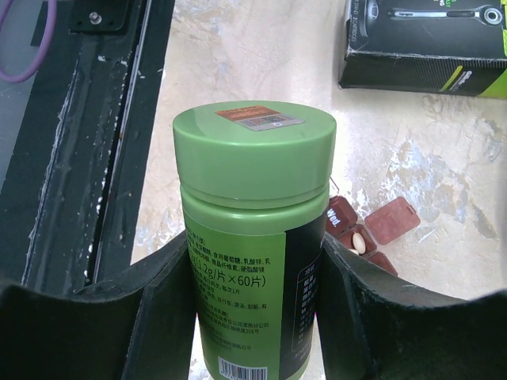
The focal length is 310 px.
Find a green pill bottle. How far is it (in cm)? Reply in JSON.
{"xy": [254, 160], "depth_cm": 7.6}
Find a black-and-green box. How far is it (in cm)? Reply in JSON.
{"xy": [444, 47], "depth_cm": 27.1}
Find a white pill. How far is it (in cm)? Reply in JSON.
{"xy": [358, 241], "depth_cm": 27.7}
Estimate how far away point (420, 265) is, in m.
0.277
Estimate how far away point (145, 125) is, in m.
0.343
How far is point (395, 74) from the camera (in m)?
0.295
